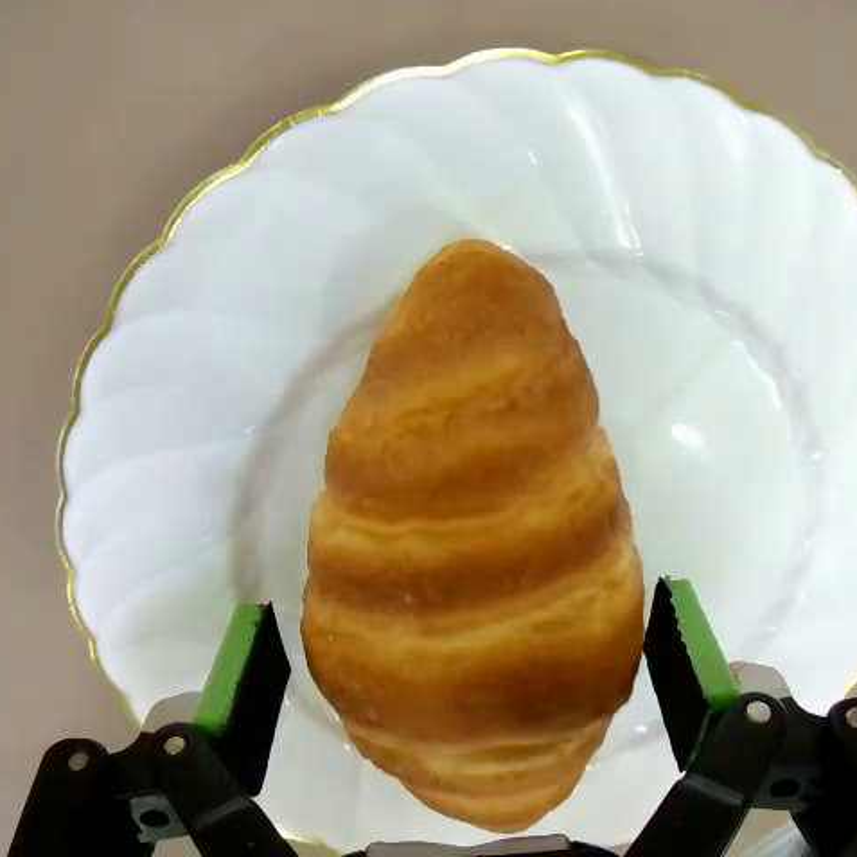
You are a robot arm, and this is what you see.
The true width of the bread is 61 mm.
